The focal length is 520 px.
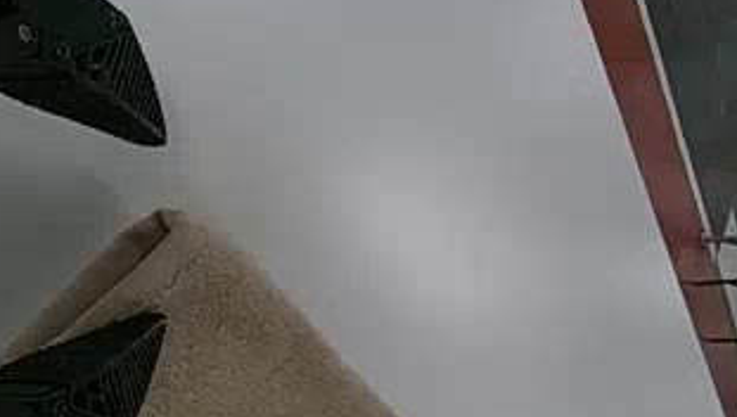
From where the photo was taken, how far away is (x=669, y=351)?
1.974 ft

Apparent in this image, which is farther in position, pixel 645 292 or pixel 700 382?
pixel 700 382

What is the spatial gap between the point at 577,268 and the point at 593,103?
0.512 feet

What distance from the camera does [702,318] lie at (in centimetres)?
328.7

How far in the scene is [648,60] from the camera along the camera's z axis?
2816mm

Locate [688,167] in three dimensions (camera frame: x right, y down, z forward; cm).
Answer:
(194.8, -25.1, 318.8)

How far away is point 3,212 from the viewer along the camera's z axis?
0.17 meters

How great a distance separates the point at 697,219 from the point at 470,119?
353.9 centimetres

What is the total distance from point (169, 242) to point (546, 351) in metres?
0.33

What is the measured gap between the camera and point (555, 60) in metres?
0.44

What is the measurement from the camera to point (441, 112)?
33.6cm

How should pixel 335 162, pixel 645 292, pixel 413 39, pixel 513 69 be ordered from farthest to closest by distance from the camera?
pixel 645 292 > pixel 513 69 > pixel 413 39 > pixel 335 162

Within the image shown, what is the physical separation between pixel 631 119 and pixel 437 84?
265.4 cm

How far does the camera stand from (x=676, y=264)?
2988 mm

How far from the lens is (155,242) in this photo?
0.20 meters

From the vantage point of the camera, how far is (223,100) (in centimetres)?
23.1

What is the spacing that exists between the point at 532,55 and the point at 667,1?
3.27 metres

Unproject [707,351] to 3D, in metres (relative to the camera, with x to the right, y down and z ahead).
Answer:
(2.205, 0.936, 3.354)

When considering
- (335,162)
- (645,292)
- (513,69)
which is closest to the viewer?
(335,162)

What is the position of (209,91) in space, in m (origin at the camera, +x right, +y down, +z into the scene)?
(-0.070, -0.052, 0.227)

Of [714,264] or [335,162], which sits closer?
[335,162]

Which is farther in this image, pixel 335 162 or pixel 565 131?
pixel 565 131

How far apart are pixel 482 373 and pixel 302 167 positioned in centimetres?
19.9
